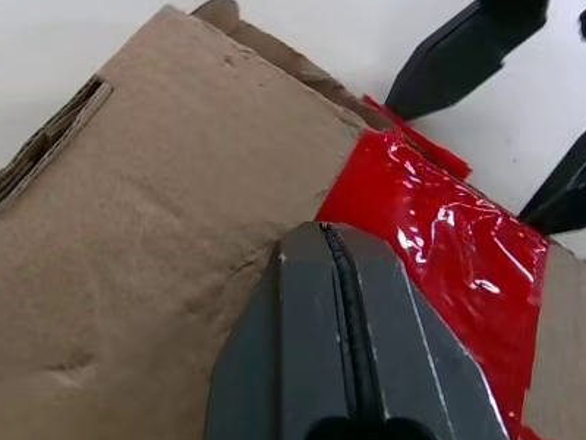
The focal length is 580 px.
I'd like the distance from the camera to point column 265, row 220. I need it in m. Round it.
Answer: 0.10 metres
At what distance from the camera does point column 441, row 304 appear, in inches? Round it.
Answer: 4 inches
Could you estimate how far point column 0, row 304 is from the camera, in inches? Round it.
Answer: 3 inches
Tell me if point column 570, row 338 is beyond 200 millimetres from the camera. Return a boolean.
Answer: False
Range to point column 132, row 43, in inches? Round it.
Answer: 5 inches
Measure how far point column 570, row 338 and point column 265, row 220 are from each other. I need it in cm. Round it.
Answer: 7 centimetres
